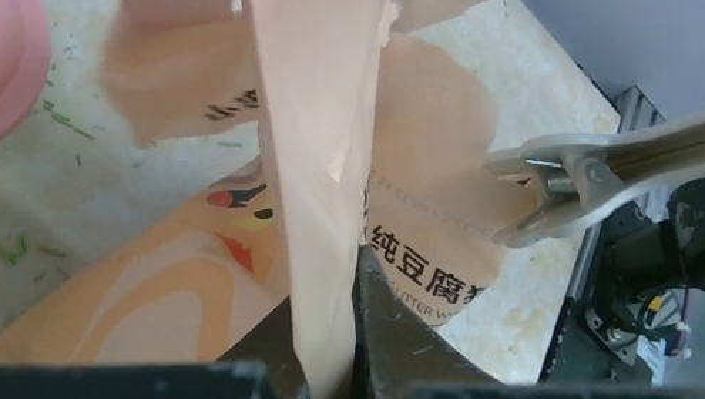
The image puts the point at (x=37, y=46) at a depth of 27 cm.
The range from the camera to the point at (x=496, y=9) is 69 cm.
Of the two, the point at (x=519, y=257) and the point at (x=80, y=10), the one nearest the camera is the point at (x=80, y=10).
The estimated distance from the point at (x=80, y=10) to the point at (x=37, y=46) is 13 cm.
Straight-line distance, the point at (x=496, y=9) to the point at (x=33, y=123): 52 cm.
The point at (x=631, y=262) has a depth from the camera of 58 cm.
